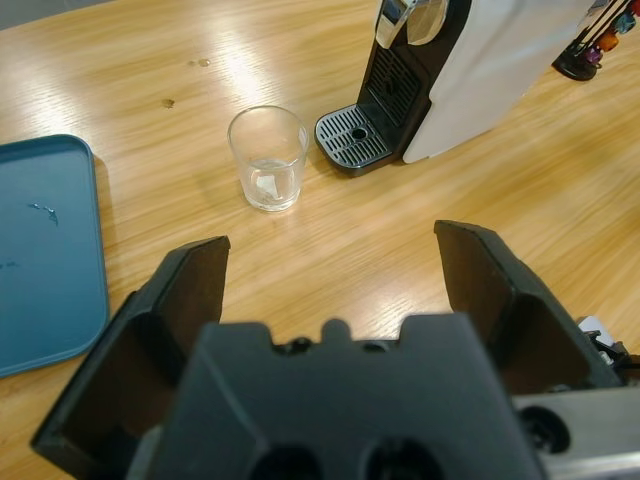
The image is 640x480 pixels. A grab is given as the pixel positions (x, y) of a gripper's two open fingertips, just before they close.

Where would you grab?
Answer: [[222, 146], [313, 150]]

